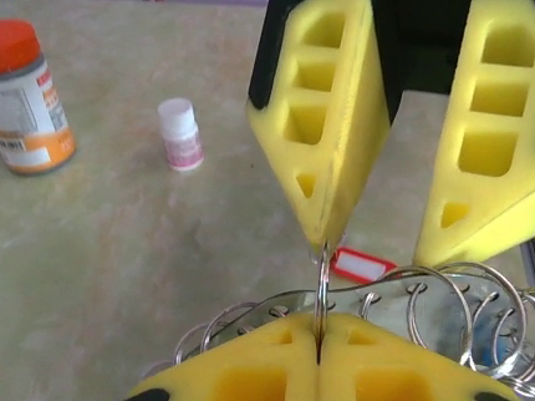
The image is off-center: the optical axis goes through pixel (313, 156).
Q1. Determine where the tiny white-capped vial lies with respect to the gripper's fingertips, reporting x, y, z in m with camera axes x right, y down, z forward.
A1. (-0.102, -0.048, 0.273)

Q2. vector from the fingertips to the bottle, camera axes (x right, y down, z forward), in m?
A2. (-0.212, -0.073, 0.245)

